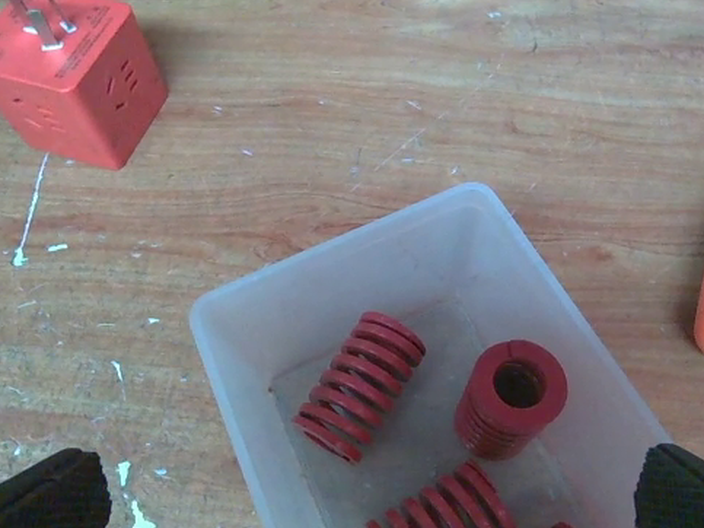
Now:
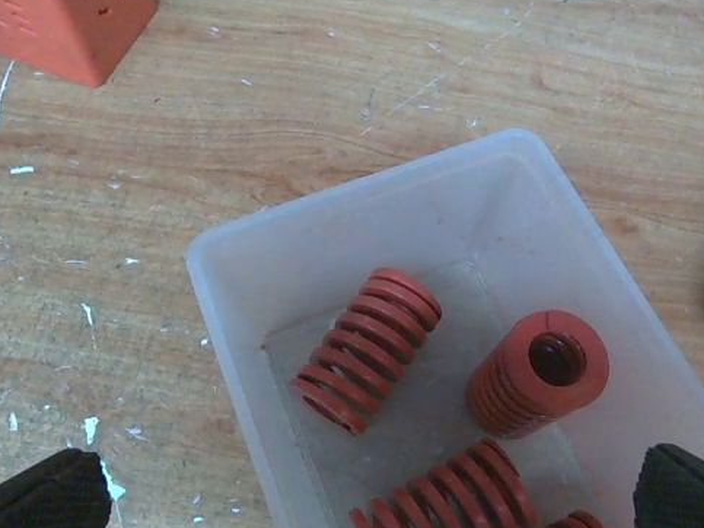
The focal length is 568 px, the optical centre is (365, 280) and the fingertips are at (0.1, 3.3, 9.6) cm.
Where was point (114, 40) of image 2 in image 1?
[130, 128]
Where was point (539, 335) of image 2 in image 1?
[502, 364]
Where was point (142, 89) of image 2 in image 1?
[157, 167]
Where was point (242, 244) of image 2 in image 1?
[236, 302]
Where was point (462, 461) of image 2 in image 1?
[447, 483]
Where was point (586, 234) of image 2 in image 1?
[536, 270]
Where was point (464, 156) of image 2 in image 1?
[429, 209]
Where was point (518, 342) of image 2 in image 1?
[483, 371]
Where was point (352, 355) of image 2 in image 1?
[344, 392]
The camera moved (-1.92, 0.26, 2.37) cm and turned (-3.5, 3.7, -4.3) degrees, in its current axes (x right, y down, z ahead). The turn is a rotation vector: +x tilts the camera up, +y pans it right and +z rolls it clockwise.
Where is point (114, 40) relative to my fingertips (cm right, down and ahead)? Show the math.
Match in image 1: (130, 128)
Lens distortion: small
With the camera's turn undone = (130, 128) rotated by (3.5, -3.7, 4.3) degrees = (95, 65)
Shift in y = 65 − 40 = 25 px
Pixels from centre = 65 − 280 = -215 px
Depth = (focal length × move down − pixels from centre × move ahead) / shift = (568 × 0.26 − (-215) × 2.37) / 25 = (147.68 − (-509.55)) / 25 = 657.23 / 25 = 26.3 cm
Right of the camera ≈ -11.8 cm
Down from the camera ≈ -11.2 cm
Offset = (right, down, depth) − fingertips = (-11.8, -11.2, 26.3) − (0.1, 3.3, 9.6) = (-11.9, -14.5, 16.7) cm
If I closed now, would that point be between the fingertips? no
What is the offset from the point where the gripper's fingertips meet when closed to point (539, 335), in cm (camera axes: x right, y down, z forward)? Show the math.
Match in image 1: (502, 364)
Lens distortion: small
With the camera's turn undone = (502, 364) rotated by (3.5, -3.7, 4.3) degrees = (458, 336)
Shift in x = 458 − 539 = -81 px
Pixels from centre = 458 − 365 = 93 px
Depth = (focal length × move right − pixels from centre × move ahead) / shift = (568 × (-1.92) − 93 × 2.37) / (-81) = (-1090.56 − 220.41) / (-81) = -1310.97 / (-81) = 16.2 cm
Right of the camera = (x − centre x) × depth / focal length = (539 − 365) × 16.2 / 568 = 5.0 cm
Down from the camera = (y − centre y) × depth / focal length = (335 − 280) × 16.2 / 568 = 1.6 cm
Offset = (right, down, depth) − fingertips = (5.0, 1.6, 16.2) − (0.1, 3.3, 9.6) = (4.9, -1.7, 6.6) cm
If I closed now, would that point be between the fingertips? no
